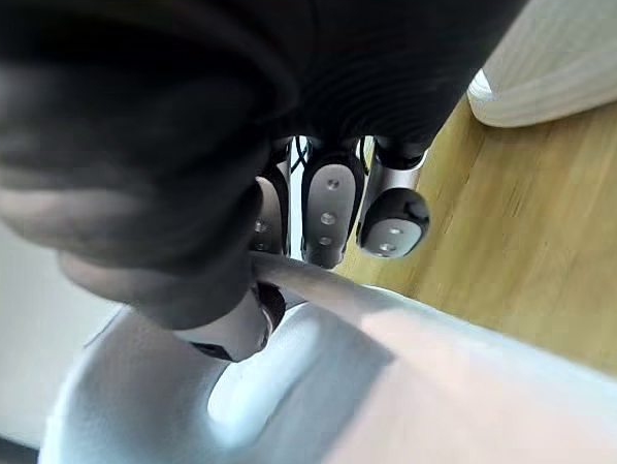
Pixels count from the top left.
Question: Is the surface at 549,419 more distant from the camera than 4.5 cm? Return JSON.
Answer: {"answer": true}

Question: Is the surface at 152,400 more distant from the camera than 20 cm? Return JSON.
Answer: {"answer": false}

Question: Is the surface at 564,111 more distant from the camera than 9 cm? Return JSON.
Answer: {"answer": true}

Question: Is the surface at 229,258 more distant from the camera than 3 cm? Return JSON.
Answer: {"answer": true}

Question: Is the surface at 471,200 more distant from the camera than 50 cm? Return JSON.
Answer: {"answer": false}

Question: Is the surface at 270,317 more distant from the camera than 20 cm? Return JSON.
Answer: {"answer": false}

